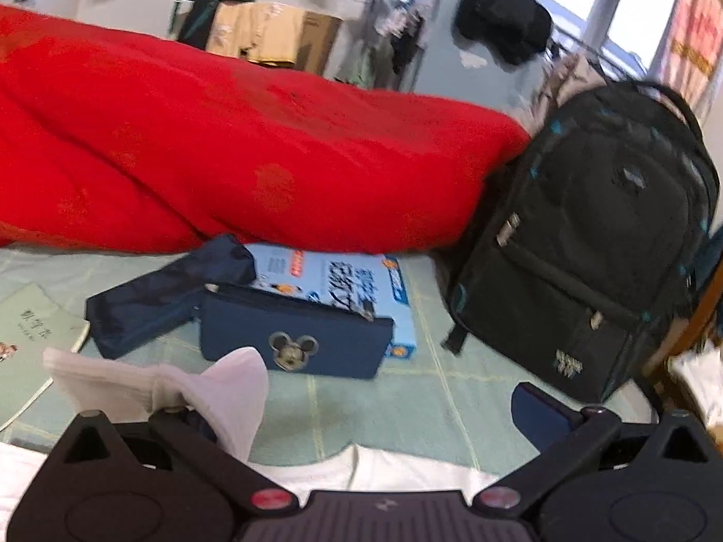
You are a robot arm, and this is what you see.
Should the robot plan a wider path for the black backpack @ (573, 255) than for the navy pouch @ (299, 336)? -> yes
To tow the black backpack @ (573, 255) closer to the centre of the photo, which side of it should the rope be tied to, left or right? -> left
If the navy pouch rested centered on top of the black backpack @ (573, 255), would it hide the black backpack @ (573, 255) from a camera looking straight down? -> no
